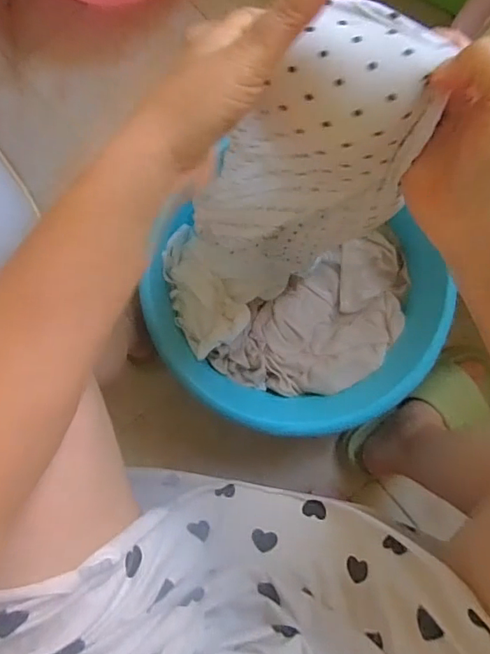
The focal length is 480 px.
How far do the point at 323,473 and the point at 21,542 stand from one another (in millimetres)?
575

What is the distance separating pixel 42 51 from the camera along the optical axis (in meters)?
0.771

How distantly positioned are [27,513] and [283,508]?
0.290 m

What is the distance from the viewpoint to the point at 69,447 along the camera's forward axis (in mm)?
315

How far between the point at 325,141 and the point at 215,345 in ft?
1.439

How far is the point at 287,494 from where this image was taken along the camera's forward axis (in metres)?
0.519

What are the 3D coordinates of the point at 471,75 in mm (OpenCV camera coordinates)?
(105, -118, 215)

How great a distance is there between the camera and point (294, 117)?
258 mm

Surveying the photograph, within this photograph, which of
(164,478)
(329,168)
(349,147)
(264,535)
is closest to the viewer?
(349,147)

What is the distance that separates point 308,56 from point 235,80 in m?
0.059

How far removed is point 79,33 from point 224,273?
516 mm

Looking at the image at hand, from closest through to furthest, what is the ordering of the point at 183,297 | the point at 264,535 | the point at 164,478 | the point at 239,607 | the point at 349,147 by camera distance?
1. the point at 349,147
2. the point at 239,607
3. the point at 264,535
4. the point at 164,478
5. the point at 183,297

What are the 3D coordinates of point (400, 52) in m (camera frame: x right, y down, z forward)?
(0.077, -0.136, 0.224)

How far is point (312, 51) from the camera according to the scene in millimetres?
233

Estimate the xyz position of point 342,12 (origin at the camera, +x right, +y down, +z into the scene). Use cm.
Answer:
(5.1, -16.5, 23.4)

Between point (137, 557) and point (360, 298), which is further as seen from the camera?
point (360, 298)

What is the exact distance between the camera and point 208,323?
0.648 m

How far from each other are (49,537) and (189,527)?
167 millimetres

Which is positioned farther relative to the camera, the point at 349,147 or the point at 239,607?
the point at 239,607

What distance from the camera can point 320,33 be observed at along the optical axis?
0.760ft

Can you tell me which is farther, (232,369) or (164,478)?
(232,369)

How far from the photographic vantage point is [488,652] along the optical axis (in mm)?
328

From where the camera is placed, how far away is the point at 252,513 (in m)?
0.511
